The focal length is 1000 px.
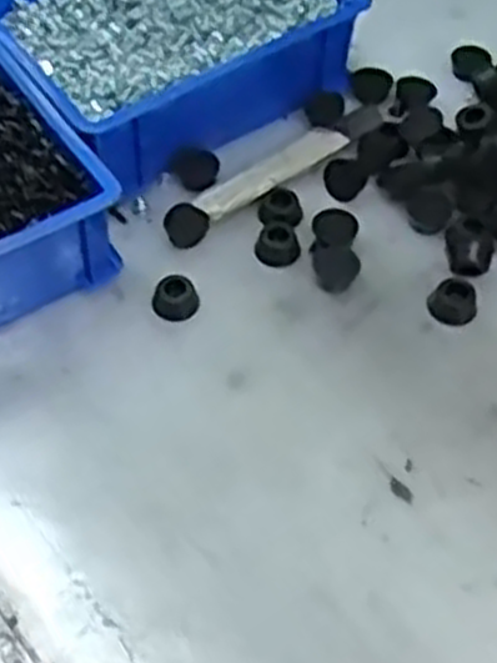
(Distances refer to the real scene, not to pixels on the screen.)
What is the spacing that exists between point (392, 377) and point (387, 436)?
35 mm

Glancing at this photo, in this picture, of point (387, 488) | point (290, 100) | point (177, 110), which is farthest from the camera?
point (290, 100)

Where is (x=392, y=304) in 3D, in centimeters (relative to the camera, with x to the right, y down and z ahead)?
(7.5, -1.5, 53.3)

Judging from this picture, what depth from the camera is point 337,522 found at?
1.501 ft

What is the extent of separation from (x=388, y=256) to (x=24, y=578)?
25.6cm

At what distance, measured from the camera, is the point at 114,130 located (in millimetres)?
527

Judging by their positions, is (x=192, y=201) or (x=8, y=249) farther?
(x=192, y=201)

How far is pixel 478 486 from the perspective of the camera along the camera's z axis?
1.549 feet

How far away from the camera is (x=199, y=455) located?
0.48 meters

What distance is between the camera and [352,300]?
0.53 meters

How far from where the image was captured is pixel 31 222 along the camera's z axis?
1.563ft

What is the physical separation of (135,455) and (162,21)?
0.28 metres

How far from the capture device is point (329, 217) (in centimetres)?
55.9

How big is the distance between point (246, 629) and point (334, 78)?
338mm

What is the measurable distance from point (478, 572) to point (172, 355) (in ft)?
0.59

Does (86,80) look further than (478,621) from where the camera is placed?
Yes

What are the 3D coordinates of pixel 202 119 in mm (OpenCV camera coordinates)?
(-26, -122, 569)

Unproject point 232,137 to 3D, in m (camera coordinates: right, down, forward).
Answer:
(-0.010, -0.116, 0.598)

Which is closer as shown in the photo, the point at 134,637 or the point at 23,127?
the point at 134,637

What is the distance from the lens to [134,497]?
466mm

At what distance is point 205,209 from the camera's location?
0.56 meters

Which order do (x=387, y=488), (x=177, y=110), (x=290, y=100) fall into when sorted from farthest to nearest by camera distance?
(x=290, y=100), (x=177, y=110), (x=387, y=488)

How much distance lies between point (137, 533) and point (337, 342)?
5.67 inches
